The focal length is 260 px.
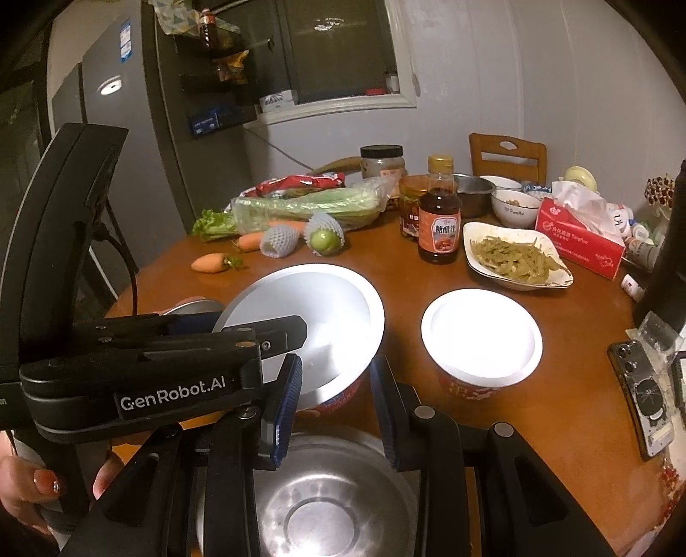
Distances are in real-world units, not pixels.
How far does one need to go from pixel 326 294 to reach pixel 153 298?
38.5 cm

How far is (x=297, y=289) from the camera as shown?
186mm

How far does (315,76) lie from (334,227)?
1219 mm

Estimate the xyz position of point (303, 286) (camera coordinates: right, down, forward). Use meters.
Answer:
(-0.025, -0.005, 0.185)

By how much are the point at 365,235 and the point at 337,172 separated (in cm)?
95.4

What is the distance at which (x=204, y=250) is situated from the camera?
0.510 meters

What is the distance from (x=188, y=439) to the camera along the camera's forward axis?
67 millimetres

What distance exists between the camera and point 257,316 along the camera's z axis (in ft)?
0.584

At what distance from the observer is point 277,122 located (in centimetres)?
115.7

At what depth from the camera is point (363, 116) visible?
1104 mm

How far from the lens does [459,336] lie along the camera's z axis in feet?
0.736

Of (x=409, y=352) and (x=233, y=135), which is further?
(x=233, y=135)

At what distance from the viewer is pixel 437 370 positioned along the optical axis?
224 mm

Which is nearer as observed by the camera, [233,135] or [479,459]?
[479,459]

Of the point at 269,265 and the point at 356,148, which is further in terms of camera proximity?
the point at 356,148

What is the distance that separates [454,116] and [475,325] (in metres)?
1.293

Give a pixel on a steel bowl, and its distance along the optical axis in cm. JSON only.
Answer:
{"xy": [322, 514], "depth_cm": 13.8}

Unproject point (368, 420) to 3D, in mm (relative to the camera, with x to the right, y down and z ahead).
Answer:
(25, 104, 199)
